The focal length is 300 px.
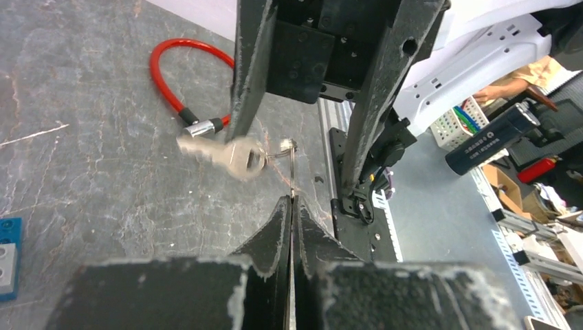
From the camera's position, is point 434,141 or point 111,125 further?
point 434,141

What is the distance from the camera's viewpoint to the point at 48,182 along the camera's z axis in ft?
0.97

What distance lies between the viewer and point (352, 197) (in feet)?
1.66

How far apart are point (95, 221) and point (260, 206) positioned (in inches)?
7.50

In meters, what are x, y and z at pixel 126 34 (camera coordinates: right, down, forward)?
(-0.276, -0.213, 0.478)

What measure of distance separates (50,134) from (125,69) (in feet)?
0.50

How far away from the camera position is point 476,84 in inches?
15.76

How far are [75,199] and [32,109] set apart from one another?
0.13 metres

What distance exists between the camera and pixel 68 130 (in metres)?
0.34

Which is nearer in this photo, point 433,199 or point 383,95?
point 383,95

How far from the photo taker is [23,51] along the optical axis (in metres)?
0.37

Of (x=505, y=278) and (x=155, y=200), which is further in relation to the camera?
(x=505, y=278)

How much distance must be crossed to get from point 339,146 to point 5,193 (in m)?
0.47

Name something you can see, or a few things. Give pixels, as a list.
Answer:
- key [227, 154]
- red cable [172, 75]

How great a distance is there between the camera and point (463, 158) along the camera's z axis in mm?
763

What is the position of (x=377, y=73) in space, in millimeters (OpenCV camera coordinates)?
(42, -47, 151)

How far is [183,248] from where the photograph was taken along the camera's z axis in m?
0.33

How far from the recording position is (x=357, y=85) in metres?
0.20
